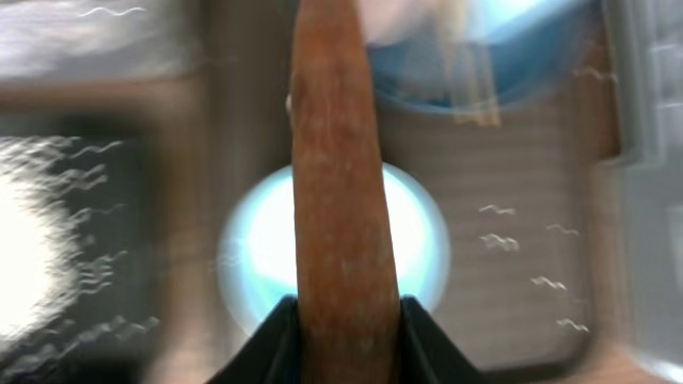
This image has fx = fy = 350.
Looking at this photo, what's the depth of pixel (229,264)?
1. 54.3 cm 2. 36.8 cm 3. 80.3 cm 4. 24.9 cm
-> 4
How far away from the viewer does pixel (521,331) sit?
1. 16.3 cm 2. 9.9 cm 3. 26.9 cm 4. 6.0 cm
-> 3
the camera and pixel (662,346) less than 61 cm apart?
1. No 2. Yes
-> 2
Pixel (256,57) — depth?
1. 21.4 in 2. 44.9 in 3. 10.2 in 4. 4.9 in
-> 3
